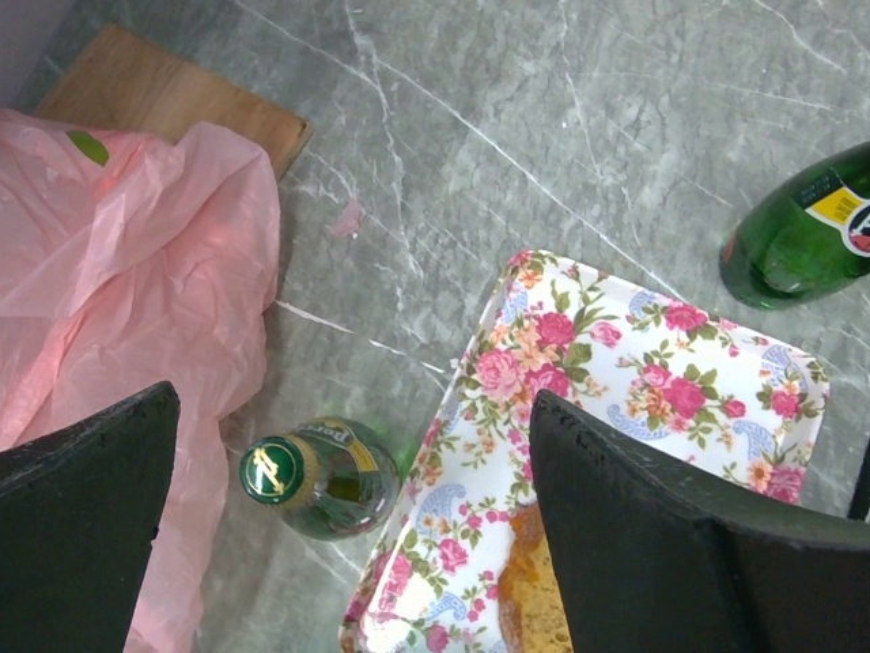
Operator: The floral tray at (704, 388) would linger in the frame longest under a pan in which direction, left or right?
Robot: right
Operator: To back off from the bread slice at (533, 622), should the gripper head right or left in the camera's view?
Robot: left
